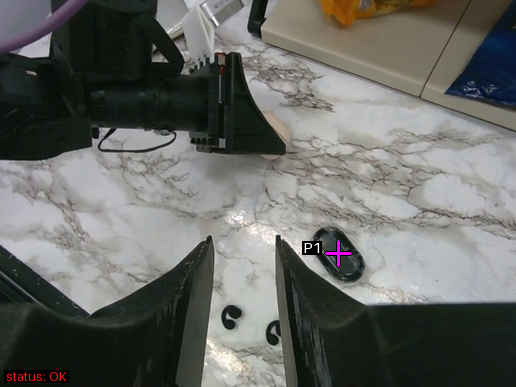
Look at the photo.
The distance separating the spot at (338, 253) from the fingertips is 23 centimeters.
